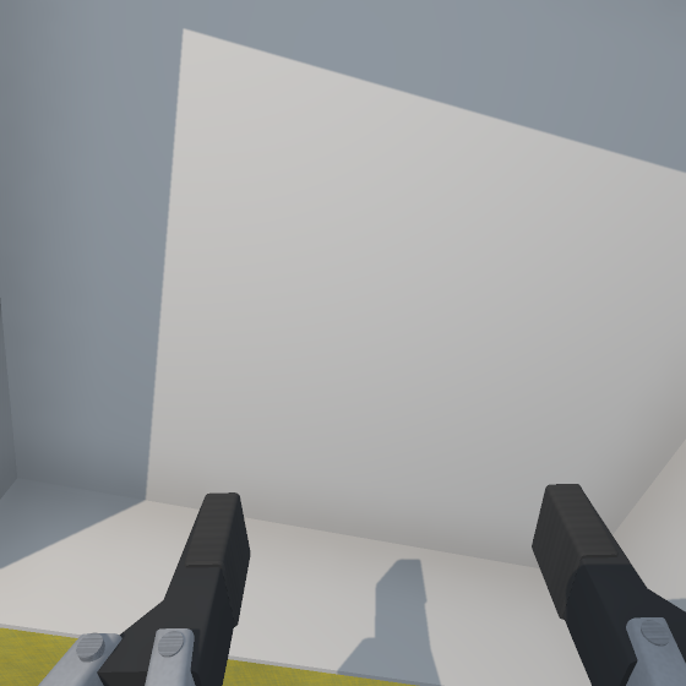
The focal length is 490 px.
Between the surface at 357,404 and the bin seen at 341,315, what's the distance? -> 4.6 cm
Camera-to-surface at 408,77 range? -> 16.1 cm
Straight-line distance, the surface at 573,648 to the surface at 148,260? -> 26.8 cm
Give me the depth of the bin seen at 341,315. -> 20.3 cm
